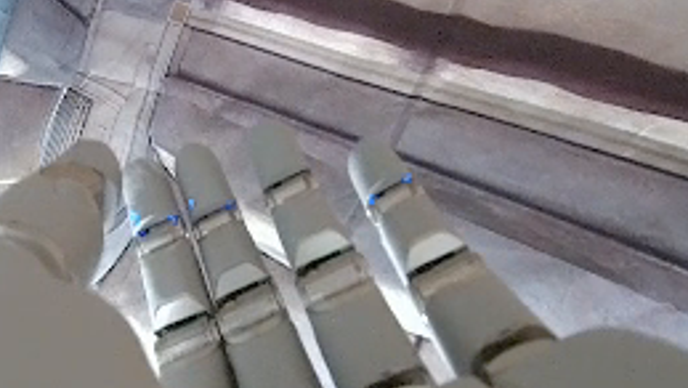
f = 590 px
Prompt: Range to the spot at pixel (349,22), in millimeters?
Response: It's 590 mm away.

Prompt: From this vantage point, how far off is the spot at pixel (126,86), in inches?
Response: I'd say 27.9 in.

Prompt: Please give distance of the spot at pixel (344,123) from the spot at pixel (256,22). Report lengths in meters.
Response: Close to 0.149 m.

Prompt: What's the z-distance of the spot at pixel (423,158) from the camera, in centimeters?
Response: It's roughly 53.1 cm from the lens.

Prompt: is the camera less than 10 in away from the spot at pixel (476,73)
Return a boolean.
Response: false

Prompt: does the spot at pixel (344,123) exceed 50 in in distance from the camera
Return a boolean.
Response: false

